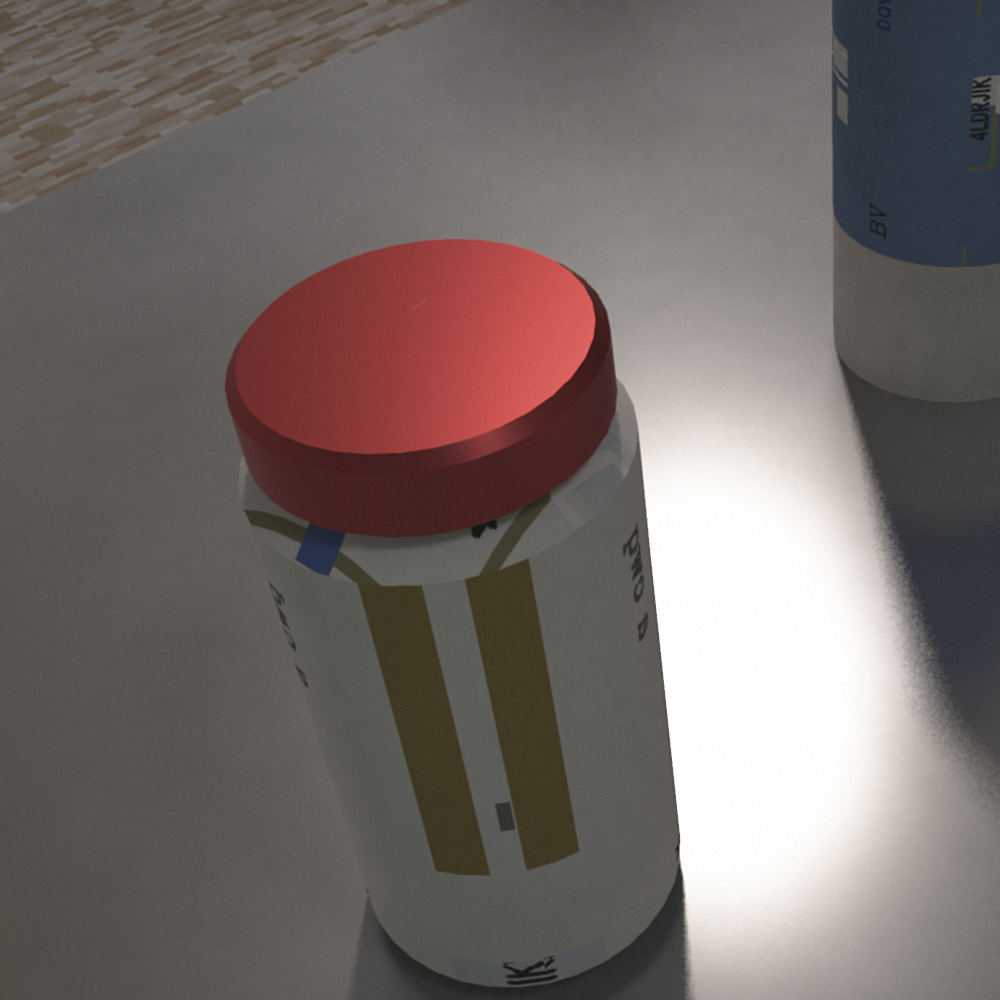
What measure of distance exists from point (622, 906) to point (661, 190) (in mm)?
274

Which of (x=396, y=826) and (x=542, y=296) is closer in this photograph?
(x=542, y=296)

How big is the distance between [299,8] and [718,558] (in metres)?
2.076

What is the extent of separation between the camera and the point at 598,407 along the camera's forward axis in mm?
223

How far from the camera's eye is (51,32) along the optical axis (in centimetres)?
234.7

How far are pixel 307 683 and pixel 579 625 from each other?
0.155ft

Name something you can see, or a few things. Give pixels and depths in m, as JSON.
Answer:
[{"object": "jar", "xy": [468, 598], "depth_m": 0.222}]

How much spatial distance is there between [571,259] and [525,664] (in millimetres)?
259

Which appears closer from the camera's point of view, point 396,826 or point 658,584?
point 396,826

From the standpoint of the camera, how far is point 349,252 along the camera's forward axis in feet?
1.619

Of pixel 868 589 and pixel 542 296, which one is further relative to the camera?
pixel 868 589

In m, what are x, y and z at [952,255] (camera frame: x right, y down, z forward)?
(0.105, -0.057, 0.372)

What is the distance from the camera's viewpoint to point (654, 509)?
38.4 centimetres

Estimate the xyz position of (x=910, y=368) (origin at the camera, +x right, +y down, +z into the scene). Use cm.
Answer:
(10.2, -3.3, 39.7)

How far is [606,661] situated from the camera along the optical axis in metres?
0.244

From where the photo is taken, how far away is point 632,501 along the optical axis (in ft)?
0.775

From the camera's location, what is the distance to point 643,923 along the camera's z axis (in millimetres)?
288

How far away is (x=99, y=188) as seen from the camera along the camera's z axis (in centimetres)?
54.8
